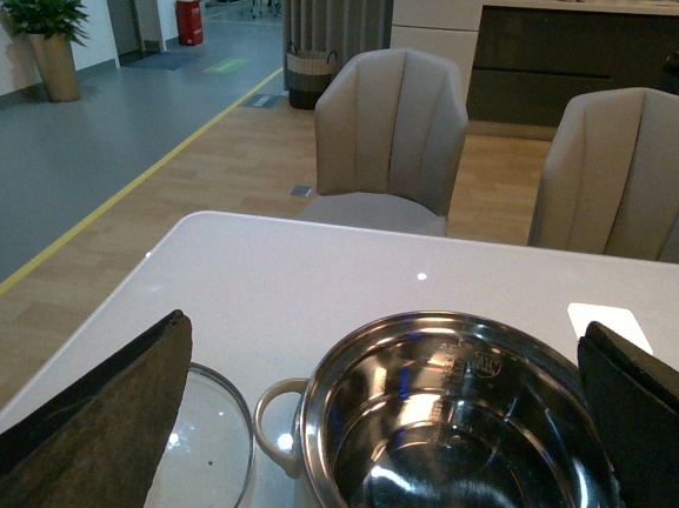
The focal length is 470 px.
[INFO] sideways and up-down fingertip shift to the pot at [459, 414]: 10 cm to the right and 29 cm down
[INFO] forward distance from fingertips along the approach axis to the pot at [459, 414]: 21 cm
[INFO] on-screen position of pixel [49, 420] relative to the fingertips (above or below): below
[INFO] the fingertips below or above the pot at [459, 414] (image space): above
